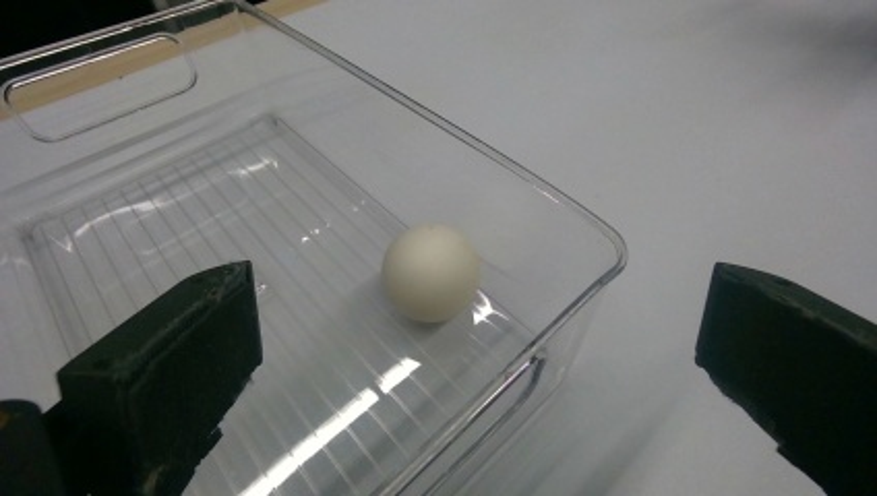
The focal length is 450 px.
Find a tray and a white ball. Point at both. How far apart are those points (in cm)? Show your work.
Tray: at (236, 151), depth: about 27.8 cm
White ball: at (431, 273), depth: about 17.1 cm
Offset in the image plane: about 14.0 cm
Depth offset = 27.8 - 17.1 = 10.7 cm
Distance = sqrt(offset in the image plane^2 + depth offset^2) = sqrt(14.0^2 + 10.7^2) = 17.6 cm
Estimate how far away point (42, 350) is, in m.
0.193
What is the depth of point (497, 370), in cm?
18.4
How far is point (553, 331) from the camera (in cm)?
11.4
